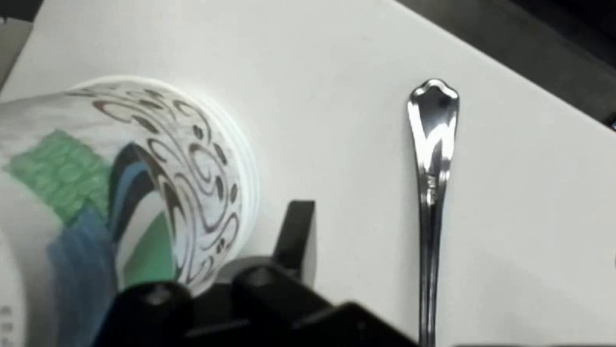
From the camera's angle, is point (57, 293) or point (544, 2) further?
point (544, 2)

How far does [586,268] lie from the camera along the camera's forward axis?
9.03 inches

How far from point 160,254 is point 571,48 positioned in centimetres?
106.0

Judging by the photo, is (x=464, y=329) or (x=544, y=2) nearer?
(x=464, y=329)

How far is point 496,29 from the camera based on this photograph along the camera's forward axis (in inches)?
41.10

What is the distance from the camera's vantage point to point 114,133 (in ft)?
0.503

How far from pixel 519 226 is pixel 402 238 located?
0.160 ft

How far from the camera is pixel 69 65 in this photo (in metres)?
0.237

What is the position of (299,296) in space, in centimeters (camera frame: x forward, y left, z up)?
(11.0, 0.1, -2.3)

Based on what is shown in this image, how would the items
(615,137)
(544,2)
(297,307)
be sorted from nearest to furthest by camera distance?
1. (297,307)
2. (615,137)
3. (544,2)

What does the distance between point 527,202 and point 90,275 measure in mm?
172

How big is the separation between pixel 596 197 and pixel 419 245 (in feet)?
0.249

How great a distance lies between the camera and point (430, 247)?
0.228 m

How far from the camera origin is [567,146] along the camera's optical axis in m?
0.224

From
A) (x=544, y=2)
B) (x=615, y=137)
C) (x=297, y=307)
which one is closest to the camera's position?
(x=297, y=307)

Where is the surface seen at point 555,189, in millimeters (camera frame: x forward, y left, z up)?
(226, -102, -7)

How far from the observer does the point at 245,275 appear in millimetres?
116

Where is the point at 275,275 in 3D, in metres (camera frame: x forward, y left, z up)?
(0.118, 0.007, -0.021)

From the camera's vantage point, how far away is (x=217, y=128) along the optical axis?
0.703 feet

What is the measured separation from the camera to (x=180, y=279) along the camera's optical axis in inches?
6.74

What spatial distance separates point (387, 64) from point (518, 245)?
0.304 feet
